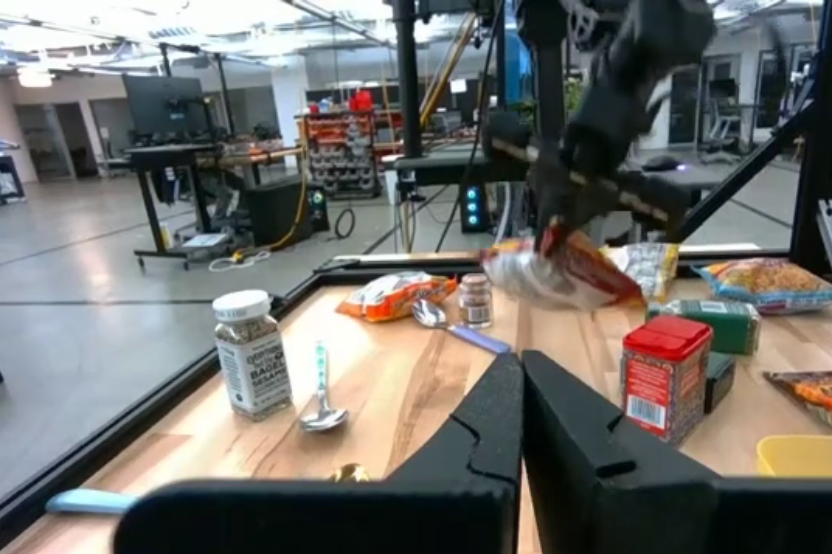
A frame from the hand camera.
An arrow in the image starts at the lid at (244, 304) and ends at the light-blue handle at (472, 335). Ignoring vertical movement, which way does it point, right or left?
right
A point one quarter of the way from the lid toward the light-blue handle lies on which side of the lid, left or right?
right
